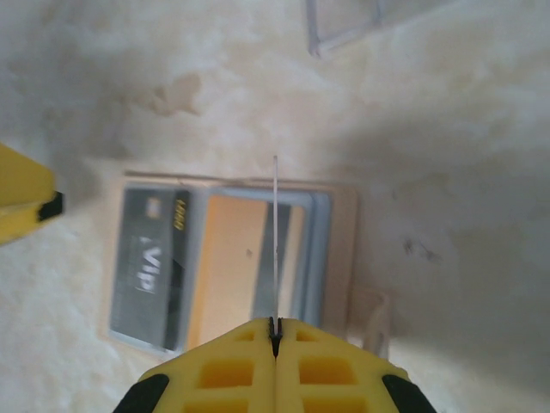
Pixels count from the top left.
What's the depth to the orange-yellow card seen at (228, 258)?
16.7 cm
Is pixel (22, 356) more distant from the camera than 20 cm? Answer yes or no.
yes
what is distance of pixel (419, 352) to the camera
12.9 cm
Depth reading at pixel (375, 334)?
13.5 cm
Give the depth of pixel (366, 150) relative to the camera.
14.7 cm
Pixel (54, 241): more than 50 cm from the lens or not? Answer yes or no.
no
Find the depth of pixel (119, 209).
22.4 cm
